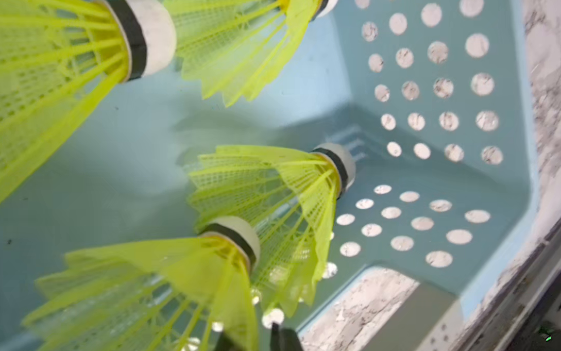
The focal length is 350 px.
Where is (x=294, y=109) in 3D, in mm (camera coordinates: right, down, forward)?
(7, -32, 177)

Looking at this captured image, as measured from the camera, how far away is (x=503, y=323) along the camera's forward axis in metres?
0.358

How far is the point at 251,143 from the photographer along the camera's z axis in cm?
16.4

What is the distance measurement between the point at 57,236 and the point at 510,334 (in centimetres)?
39.6

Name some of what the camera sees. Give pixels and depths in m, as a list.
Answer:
- box (99, 173): 0.125 m

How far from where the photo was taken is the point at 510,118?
148mm

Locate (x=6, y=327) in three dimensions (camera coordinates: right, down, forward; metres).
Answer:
(-0.093, 0.048, 0.114)

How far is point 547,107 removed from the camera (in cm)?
36.3

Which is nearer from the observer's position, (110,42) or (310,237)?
(110,42)

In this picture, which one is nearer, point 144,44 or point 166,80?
point 144,44

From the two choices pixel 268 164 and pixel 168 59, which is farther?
pixel 268 164

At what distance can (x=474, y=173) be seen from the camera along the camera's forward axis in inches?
6.59

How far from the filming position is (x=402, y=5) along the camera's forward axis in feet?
0.522

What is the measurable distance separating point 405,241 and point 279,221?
53 mm

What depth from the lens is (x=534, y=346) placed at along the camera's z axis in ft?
1.147

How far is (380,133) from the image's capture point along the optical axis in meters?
0.195

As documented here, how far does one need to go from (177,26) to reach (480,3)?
119 mm

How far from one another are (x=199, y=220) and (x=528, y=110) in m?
0.139
